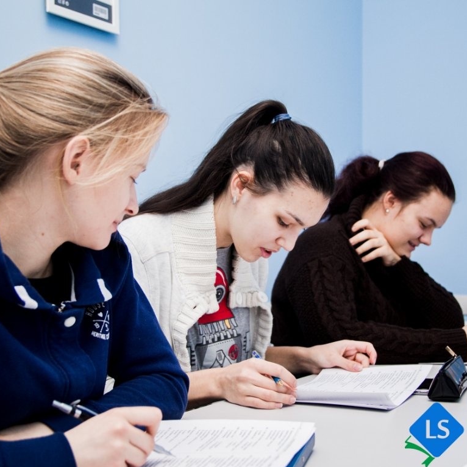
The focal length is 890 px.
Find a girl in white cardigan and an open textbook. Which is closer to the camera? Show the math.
Girl in white cardigan: at (232, 255), depth ~ 162.5 cm
Open textbook: at (364, 386), depth ~ 137.5 cm
Depths: 137.5 < 162.5
Answer: open textbook
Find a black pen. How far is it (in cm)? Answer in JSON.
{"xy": [90, 413], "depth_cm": 104.8}
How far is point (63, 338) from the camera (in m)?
1.072
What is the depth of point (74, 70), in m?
1.071
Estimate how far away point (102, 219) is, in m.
1.094
